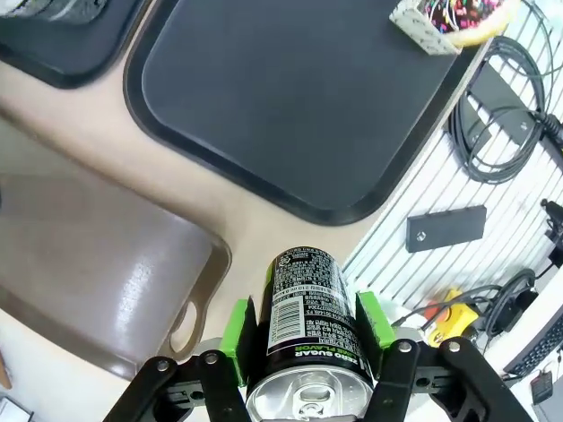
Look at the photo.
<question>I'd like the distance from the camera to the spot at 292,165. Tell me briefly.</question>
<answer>29.2 cm from the camera.</answer>
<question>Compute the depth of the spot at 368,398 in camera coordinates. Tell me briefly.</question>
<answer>Looks like 9.9 cm.</answer>
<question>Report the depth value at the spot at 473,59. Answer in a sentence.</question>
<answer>That's 24.8 cm.</answer>
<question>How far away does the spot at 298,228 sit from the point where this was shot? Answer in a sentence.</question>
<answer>It's about 31.8 cm away.</answer>
